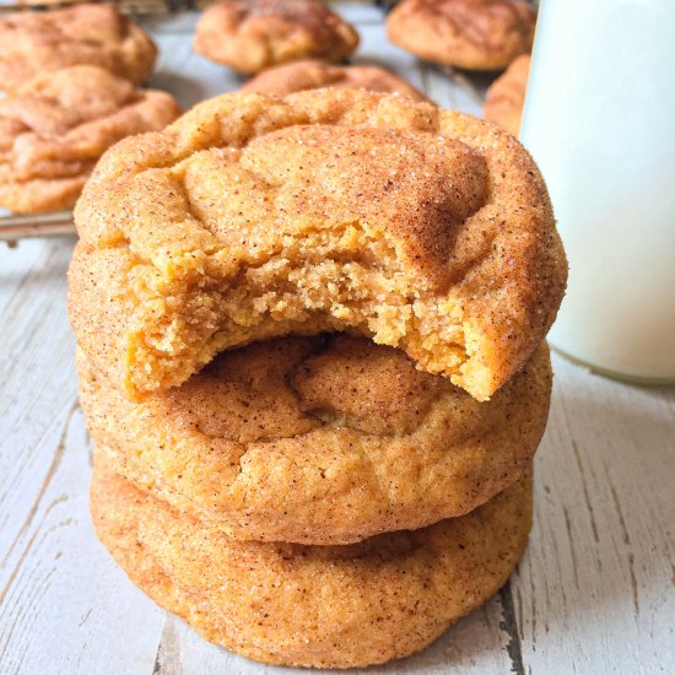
<question>What is the direct line distance between the bitten cookie at (316, 237) and the surface at (343, 573) (inches)? Reply in plain English.</question>
<answer>They're about 2.4 in apart.</answer>
<question>Calculate the distance from the surface at (316, 135) to the surface at (514, 201). Use inches. Reply in plain English.</question>
<answer>My estimate is 1.4 in.</answer>
<question>Estimate the camera's range to the bitten cookie at (316, 237). Use inches. Reply in plain English.</question>
<answer>The depth is 7.8 in.</answer>
<question>Is the surface at (226, 206) less than 5 in away from where the picture was taken? Answer yes or no.</question>
<answer>no</answer>
<question>What distance separates the surface at (514, 201) from the camera (inches)? Reply in plain English.</question>
<answer>Around 8.1 in.</answer>
